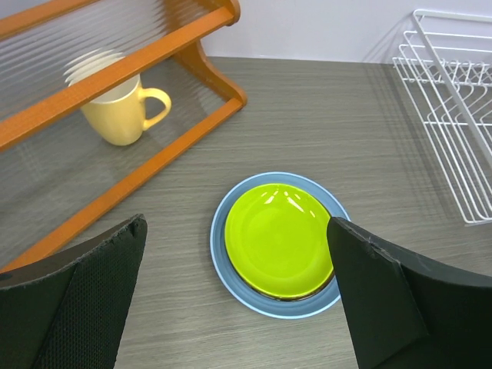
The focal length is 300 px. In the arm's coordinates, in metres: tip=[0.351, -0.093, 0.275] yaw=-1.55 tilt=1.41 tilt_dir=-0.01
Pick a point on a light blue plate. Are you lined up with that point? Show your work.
Light blue plate: at (272, 307)
Spot straight below the gripper: (212, 305)
Error right in the image: about 0.070 m
Error up in the image: about -0.005 m
Image right, in the arm's axes = (cos(yaw), sin(yaw)) = (cos(-1.55), sin(-1.55)) = (0.021, -1.000)
Image up, in the arm's axes = (-sin(yaw), cos(yaw)) = (1.000, 0.021)
Move = error right * image right + error up * image up = 0.070 * (0.021, -1.000) + (-0.005) * (1.000, 0.021) = (-0.004, -0.070) m
Target = tip + move = (0.351, -0.093) + (-0.004, -0.070) = (0.347, -0.163) m
Length of the move = sqrt((-0.004)^2 + (-0.070)^2) = 0.070 m
Lined up (within 0.02 m)? 0.070 >= 0.02, so no
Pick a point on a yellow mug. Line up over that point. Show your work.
Yellow mug: at (115, 113)
Spot straight below the gripper: (212, 305)
Error right in the image: about -0.128 m
Error up in the image: about 0.195 m
Image right, in the arm's axes = (cos(yaw), sin(yaw)) = (cos(-1.55), sin(-1.55)) = (0.021, -1.000)
Image up, in the arm's axes = (-sin(yaw), cos(yaw)) = (1.000, 0.021)
Move = error right * image right + error up * image up = -0.128 * (0.021, -1.000) + 0.195 * (1.000, 0.021) = (0.192, 0.132) m
Target = tip + move = (0.351, -0.093) + (0.192, 0.132) = (0.543, 0.039) m
Length of the move = sqrt(0.192^2 + 0.132^2) = 0.233 m
Already lined up (within 0.02 m)? 0.233 >= 0.02, so no
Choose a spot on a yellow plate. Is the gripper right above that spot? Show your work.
Yellow plate: at (275, 223)
Spot straight below the gripper: (212, 305)
Error right in the image: about 0.079 m
Error up in the image: about 0.102 m
Image right, in the arm's axes = (cos(yaw), sin(yaw)) = (cos(-1.55), sin(-1.55)) = (0.021, -1.000)
Image up, in the arm's axes = (-sin(yaw), cos(yaw)) = (1.000, 0.021)
Move = error right * image right + error up * image up = 0.079 * (0.021, -1.000) + 0.102 * (1.000, 0.021) = (0.104, -0.077) m
Target = tip + move = (0.351, -0.093) + (0.104, -0.077) = (0.455, -0.170) m
Length of the move = sqrt(0.104^2 + (-0.077)^2) = 0.129 m
Lined up (within 0.02 m)? 0.129 >= 0.02, so no
